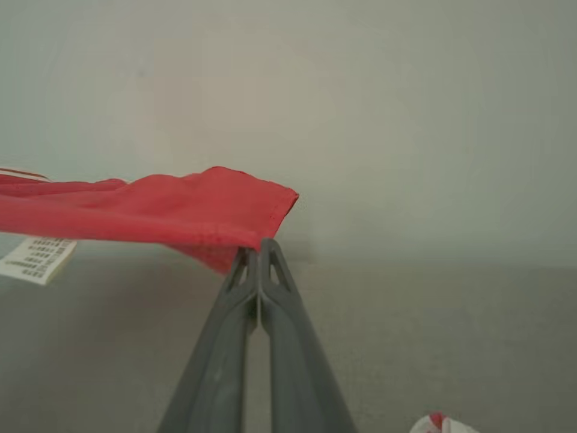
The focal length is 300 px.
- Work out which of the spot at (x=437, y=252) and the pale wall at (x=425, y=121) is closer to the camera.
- The pale wall at (x=425, y=121) is in front.
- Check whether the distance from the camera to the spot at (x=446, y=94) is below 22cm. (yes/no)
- no
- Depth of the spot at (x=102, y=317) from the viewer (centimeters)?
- 34.7cm, roughly.
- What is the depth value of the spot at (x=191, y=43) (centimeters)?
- Around 38.1cm.
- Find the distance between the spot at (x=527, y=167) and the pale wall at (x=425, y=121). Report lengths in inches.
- Estimated: 5.6in.
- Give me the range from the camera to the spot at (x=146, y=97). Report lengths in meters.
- It's 0.431m away.
